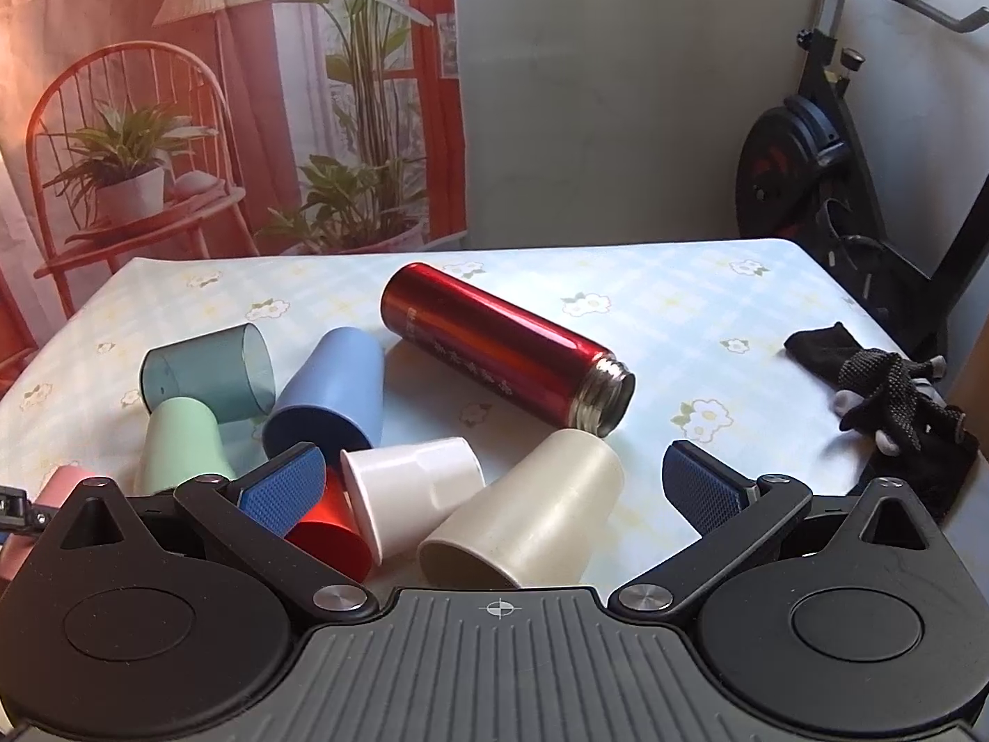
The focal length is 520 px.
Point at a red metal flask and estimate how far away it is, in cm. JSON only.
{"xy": [566, 379], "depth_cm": 29.6}
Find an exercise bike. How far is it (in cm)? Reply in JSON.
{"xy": [802, 184], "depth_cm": 94.6}
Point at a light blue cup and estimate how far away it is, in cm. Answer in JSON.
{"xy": [330, 404], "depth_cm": 25.9}
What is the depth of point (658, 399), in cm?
34.3
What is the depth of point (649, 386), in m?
0.353
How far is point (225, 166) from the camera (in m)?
0.806
